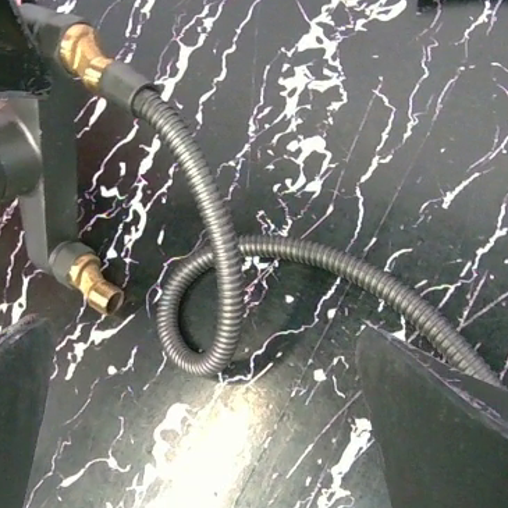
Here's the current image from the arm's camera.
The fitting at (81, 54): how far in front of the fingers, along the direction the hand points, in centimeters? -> 18.2 cm
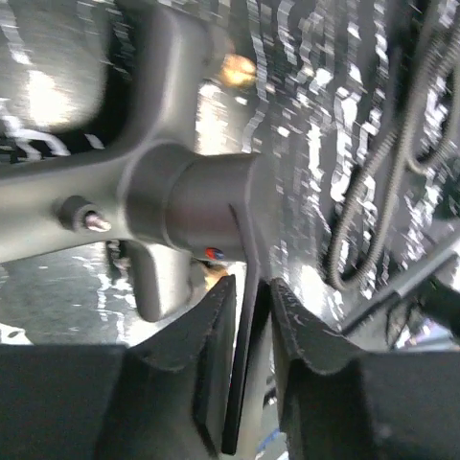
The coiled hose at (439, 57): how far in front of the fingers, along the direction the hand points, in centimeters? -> 26.4 cm
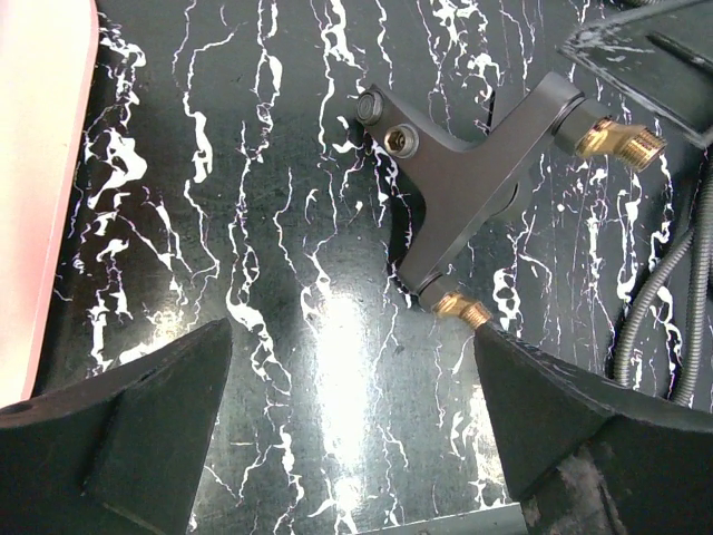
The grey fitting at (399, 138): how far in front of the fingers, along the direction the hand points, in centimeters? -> 18.9 cm
